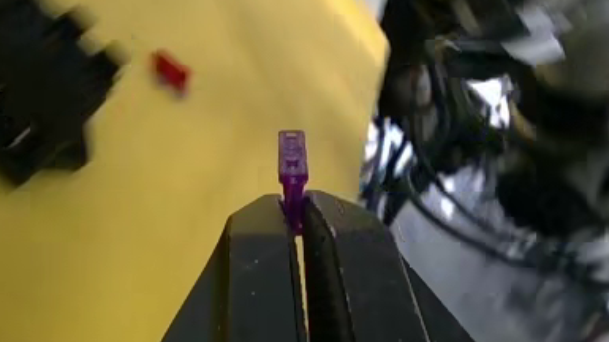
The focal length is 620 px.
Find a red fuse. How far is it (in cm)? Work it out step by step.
Position in the image: (171, 72)
Edges: (152, 60), (187, 84)
Size in pixels = √((187 - 152)² + (84 - 60)²) = 42 px
Actual size ≈ 1.9 cm
Depth = focal length · actual size / size in pixels = 620 · 1.9 / 42 = 28.0 cm
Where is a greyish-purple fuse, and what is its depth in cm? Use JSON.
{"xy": [290, 159], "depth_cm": 10.0}
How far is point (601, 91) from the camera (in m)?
0.337
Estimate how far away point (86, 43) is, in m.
0.199
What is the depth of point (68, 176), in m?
0.204
